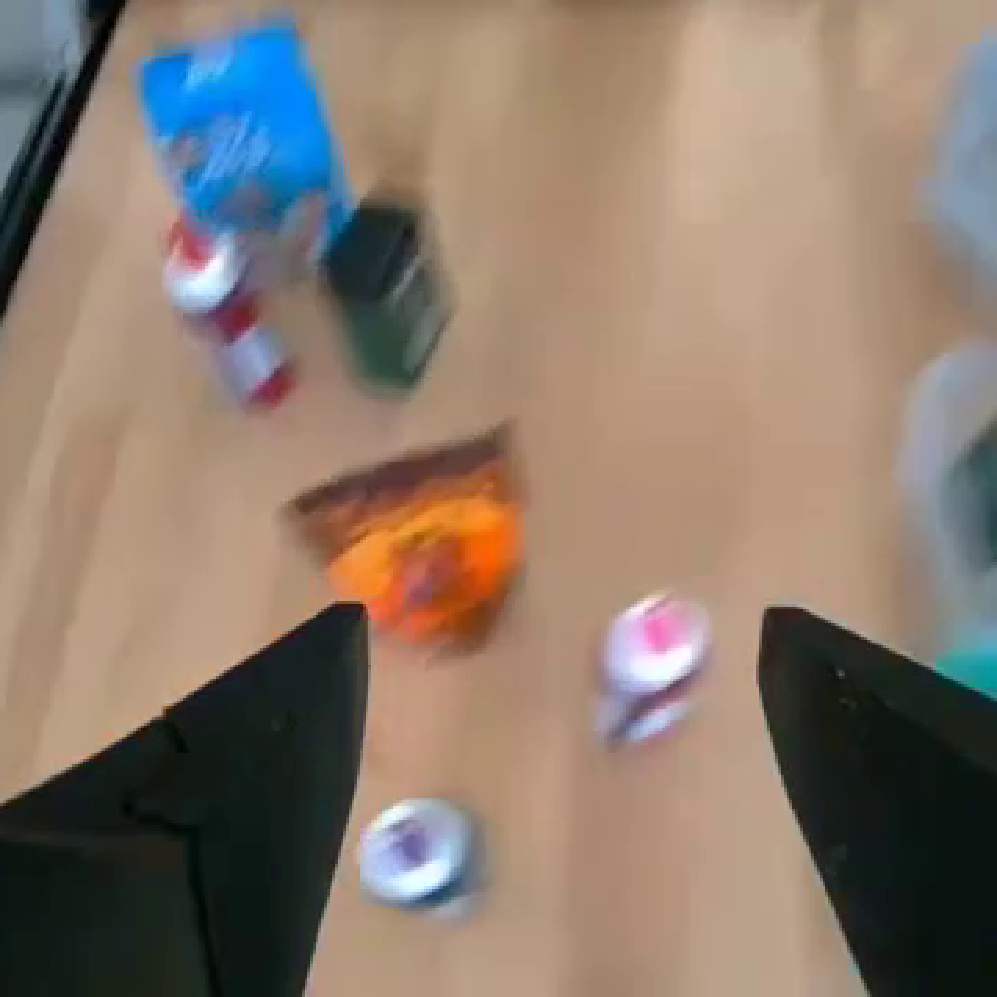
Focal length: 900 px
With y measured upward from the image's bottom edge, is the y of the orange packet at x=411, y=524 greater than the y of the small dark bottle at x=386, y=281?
no
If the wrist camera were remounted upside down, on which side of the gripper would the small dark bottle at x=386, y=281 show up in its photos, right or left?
right
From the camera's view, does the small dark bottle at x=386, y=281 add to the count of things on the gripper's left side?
yes
